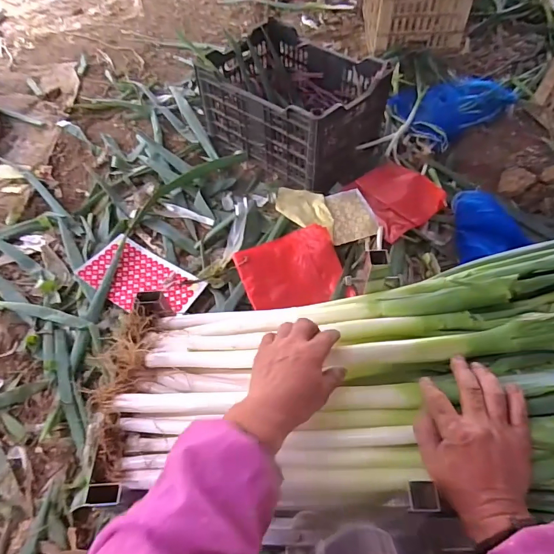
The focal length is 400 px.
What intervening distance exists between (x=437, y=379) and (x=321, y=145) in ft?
2.324

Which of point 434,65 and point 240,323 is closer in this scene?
point 240,323

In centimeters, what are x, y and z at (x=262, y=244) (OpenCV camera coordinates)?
(-3.7, -8.3, 103.2)

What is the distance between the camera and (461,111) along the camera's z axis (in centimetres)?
129.1

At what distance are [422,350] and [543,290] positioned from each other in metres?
0.169

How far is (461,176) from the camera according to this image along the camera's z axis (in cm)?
116.9

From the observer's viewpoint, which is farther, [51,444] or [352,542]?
[51,444]

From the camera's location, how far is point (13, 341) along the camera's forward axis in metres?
0.940

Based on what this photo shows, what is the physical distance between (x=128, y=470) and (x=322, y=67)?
46.40 inches

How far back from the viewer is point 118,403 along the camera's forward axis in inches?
19.87

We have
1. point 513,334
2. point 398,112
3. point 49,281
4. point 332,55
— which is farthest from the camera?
point 398,112

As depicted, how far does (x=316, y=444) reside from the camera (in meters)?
0.452

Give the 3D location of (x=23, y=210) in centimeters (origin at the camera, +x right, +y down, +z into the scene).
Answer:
(-72.5, -19.1, 115.3)

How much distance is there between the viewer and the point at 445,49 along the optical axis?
1.532m

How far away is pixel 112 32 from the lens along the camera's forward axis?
1781 millimetres

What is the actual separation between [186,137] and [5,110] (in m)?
0.668

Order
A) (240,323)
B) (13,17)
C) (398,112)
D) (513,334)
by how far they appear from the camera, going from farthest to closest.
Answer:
(13,17) → (398,112) → (240,323) → (513,334)

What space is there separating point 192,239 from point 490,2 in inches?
65.24

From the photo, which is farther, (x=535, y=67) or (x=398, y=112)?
(x=535, y=67)

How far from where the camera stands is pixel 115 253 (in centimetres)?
105.0

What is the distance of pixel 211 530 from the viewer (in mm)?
287

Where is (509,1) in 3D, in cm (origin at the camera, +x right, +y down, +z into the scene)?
(97.6, -115.5, 169.0)

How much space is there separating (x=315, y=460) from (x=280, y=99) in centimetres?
109.8
